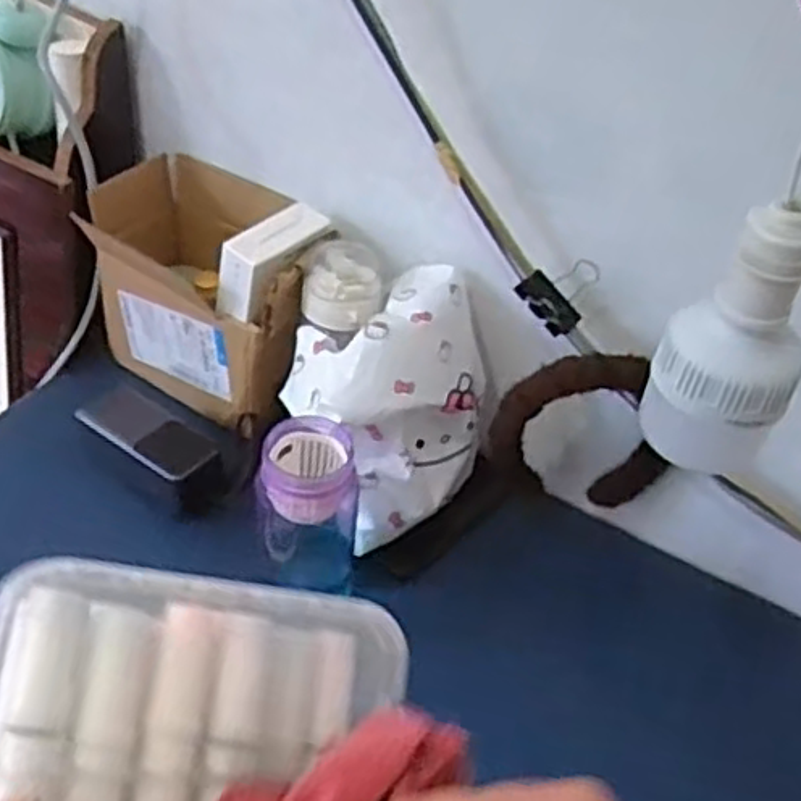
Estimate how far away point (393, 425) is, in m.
0.70
